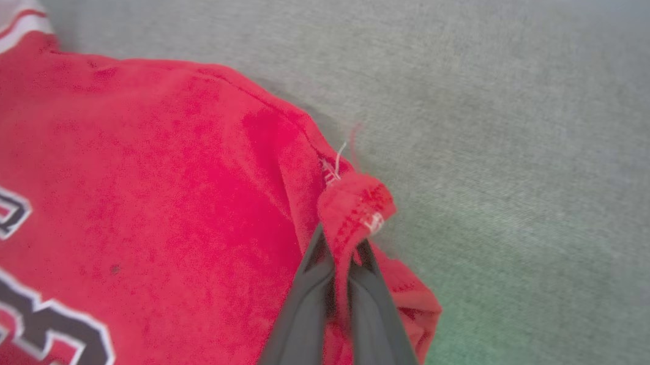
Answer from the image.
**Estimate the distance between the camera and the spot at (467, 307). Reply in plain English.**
Its depth is about 12.3 cm.

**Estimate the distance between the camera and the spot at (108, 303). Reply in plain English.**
Its depth is about 13.7 cm.

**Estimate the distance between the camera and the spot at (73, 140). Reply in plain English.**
Its depth is about 16.9 cm.

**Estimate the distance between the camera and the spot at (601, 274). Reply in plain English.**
Its depth is about 12.0 cm.

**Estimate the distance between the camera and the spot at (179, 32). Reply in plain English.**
Its depth is about 21.0 cm.

